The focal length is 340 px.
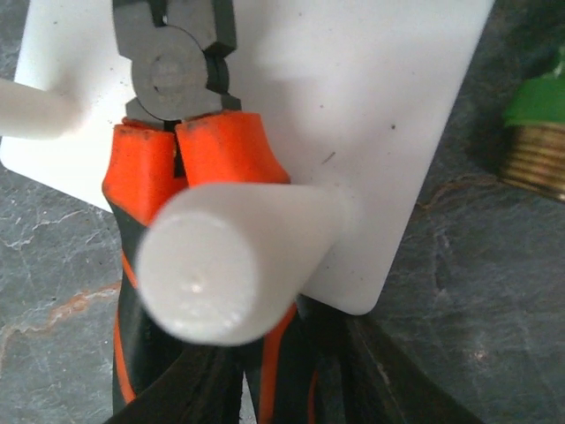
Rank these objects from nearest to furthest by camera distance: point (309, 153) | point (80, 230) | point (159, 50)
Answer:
1. point (159, 50)
2. point (309, 153)
3. point (80, 230)

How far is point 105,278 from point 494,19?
13.6cm

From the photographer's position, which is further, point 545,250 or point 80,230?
point 80,230

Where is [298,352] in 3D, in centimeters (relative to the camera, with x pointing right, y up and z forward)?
(0.4, -3.3, 7.9)

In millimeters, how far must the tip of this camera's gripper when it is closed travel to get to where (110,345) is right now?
65

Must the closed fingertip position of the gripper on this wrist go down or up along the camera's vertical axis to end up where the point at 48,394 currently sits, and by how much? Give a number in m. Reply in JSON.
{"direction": "down", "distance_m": 0.035}

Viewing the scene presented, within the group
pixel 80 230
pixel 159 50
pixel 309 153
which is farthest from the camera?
pixel 80 230

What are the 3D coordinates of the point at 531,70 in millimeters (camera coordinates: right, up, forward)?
(60, 34, 81)

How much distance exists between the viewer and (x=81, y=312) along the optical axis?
0.393 feet

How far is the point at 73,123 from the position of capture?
102 mm

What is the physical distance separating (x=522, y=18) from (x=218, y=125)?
78 millimetres

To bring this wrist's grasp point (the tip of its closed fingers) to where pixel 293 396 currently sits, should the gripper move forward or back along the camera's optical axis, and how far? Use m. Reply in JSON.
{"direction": "back", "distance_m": 0.017}

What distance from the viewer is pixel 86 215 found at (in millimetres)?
117

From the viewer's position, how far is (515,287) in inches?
3.38

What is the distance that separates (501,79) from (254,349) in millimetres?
87

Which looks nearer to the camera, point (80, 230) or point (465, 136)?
point (465, 136)

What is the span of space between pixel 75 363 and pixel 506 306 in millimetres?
139

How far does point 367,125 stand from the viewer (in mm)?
84

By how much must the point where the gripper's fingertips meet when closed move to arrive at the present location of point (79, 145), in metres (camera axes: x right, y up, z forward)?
(-0.062, 0.053, 0.008)

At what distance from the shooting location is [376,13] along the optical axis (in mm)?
83

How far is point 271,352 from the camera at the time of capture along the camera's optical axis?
0.075 metres

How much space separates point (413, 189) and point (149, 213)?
0.201 feet

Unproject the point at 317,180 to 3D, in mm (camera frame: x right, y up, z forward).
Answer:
(9, 8, 87)

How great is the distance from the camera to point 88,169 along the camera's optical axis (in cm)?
10.5

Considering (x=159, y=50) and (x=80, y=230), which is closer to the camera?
(x=159, y=50)

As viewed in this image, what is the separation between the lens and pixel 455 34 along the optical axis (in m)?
0.079
